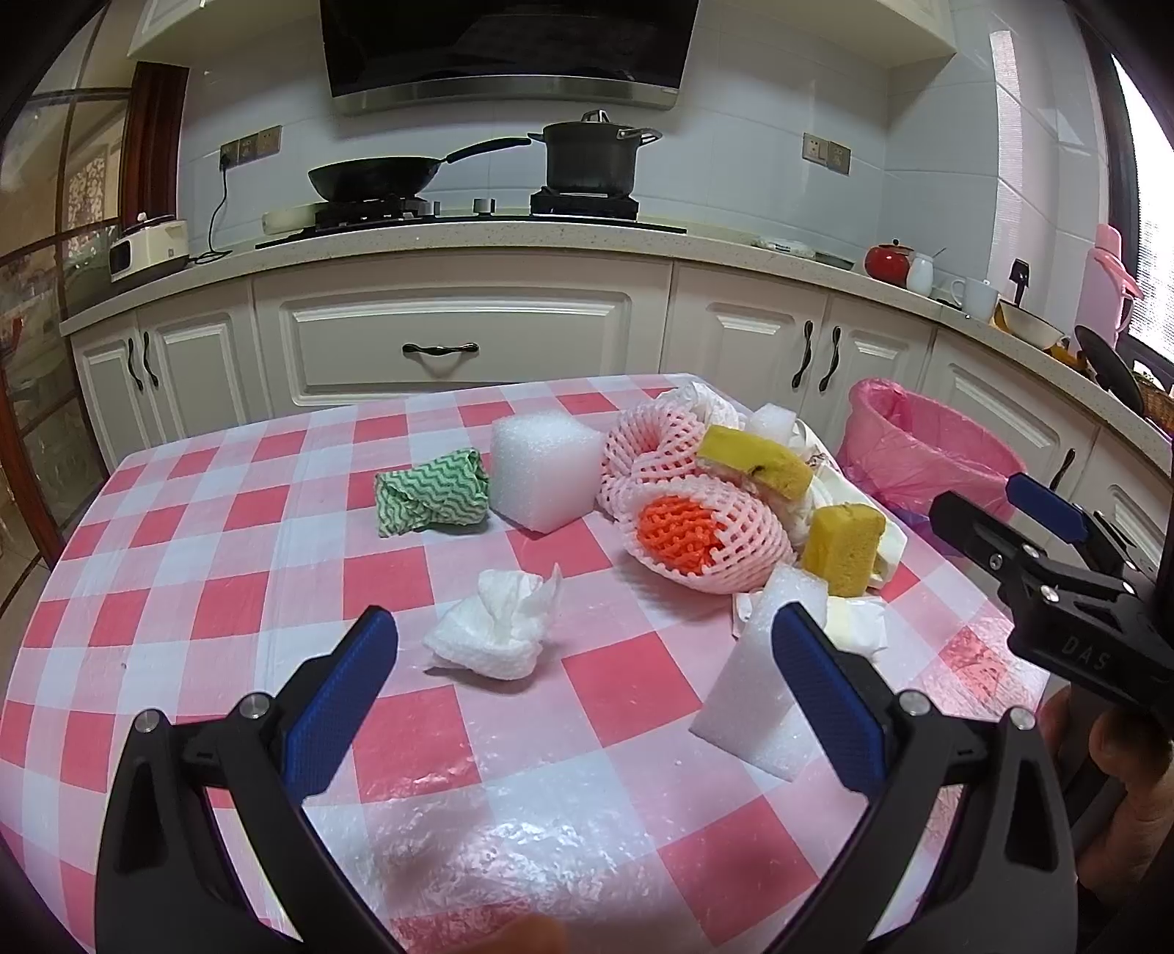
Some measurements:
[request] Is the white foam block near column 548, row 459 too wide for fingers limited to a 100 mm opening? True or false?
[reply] False
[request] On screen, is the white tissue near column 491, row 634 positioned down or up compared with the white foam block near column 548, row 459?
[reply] Down
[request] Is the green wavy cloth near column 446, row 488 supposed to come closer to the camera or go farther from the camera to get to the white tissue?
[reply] Closer
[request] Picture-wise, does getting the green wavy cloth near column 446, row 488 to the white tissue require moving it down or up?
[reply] Down
